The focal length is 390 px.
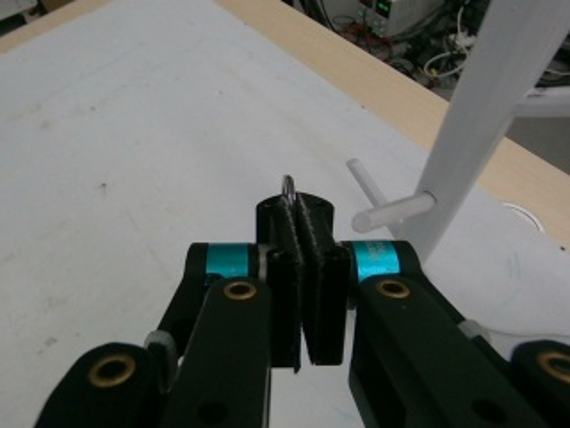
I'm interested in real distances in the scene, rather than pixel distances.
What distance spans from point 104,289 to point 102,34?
1.173ft

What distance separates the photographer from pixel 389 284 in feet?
0.25

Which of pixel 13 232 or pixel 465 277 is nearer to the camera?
pixel 465 277

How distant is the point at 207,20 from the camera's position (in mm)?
476

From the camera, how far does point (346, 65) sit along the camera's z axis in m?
0.43

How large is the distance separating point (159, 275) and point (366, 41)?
144.6 cm

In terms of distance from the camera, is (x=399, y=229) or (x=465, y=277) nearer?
(x=399, y=229)

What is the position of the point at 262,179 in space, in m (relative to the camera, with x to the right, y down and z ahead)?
(-0.021, -0.031, 0.344)

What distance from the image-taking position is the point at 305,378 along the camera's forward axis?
25.8cm

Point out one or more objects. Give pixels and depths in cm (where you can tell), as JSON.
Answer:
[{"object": "small metal ring", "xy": [287, 186]}, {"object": "white stand", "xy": [488, 107], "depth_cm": 12.3}]

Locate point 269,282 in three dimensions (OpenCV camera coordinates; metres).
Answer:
(-0.003, 0.015, 0.083)

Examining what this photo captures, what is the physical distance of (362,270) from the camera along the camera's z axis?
85 mm

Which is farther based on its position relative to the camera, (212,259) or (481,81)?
(481,81)

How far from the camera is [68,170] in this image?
36.4 centimetres

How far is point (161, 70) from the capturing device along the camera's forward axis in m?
0.43

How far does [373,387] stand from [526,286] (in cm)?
25.7

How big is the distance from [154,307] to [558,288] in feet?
0.94

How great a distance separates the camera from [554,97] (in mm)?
113
